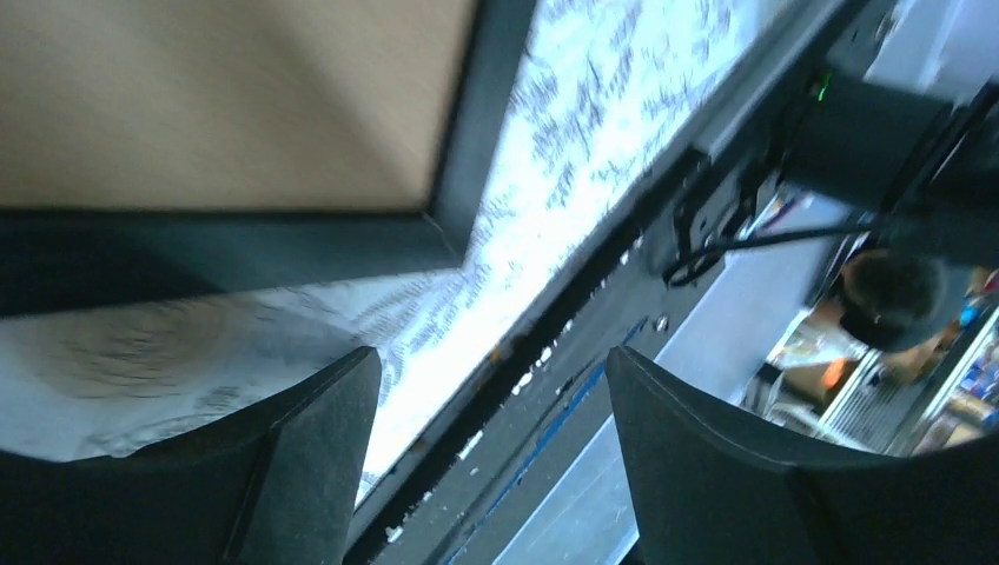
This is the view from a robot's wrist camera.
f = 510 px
Prompt: can u tell if the patterned cloth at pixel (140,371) is left or right of gripper
Response: left

Prompt: How far is the patterned cloth from me, looking through this camera?
Response: approximately 10.6 cm

